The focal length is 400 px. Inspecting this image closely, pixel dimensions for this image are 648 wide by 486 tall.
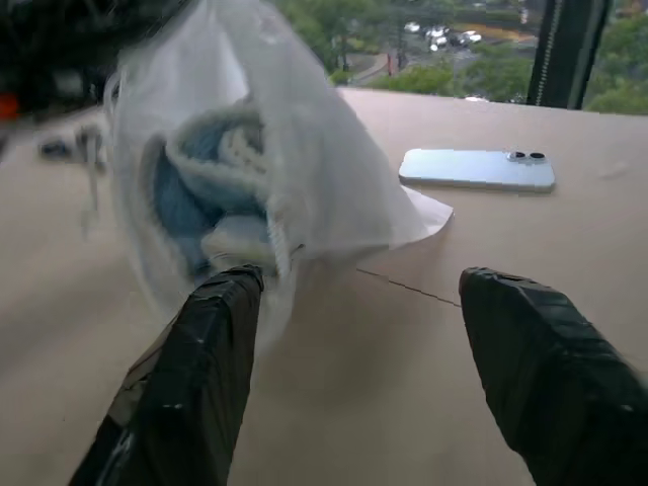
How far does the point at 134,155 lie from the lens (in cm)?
18.8

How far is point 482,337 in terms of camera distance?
0.289 feet

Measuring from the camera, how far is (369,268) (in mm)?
299

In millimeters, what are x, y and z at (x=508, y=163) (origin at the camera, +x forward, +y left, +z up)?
(409, -194, 84)

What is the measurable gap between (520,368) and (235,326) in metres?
0.051

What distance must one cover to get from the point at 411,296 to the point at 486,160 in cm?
22.1

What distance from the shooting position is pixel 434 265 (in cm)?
29.7

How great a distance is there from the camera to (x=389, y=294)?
0.908 ft

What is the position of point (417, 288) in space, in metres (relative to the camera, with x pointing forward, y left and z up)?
(0.279, -0.068, -0.030)

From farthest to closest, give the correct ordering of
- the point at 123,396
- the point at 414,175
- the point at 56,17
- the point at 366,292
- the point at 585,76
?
the point at 585,76, the point at 414,175, the point at 366,292, the point at 56,17, the point at 123,396

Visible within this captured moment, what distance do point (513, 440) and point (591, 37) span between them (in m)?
0.973

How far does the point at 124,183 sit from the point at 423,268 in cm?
20.5

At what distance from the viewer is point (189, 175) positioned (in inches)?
7.23

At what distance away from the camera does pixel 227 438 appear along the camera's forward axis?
6.8 centimetres

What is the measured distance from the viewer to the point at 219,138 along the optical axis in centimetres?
18.7

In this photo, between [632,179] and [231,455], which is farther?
[632,179]

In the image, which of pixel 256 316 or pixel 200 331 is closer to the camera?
pixel 200 331

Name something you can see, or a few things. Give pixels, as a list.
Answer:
- cord (278, 245)
